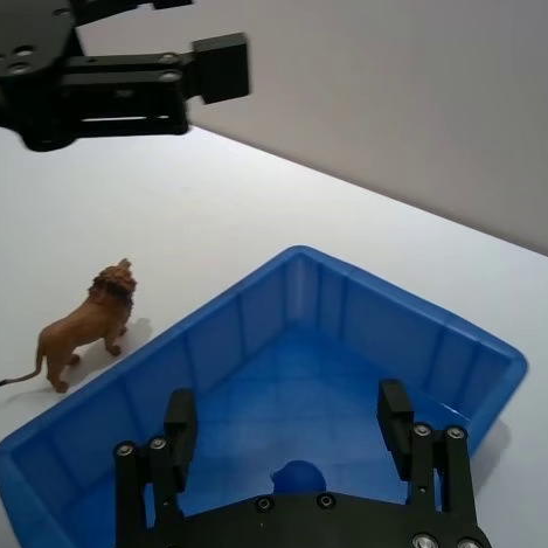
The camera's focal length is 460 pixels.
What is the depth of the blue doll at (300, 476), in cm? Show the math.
Physical span ≈ 3.2 cm
Opposite edges: (271, 478), (323, 476)
Apparent span = √((323 - 271)² + (478 - 476)²) = 52 px
Distance = focal length · physical span / apparent span = 460 · 3.2 / 52 = 28.3 cm
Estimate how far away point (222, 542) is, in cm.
10.2
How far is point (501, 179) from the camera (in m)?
0.450
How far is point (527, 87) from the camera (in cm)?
39.8
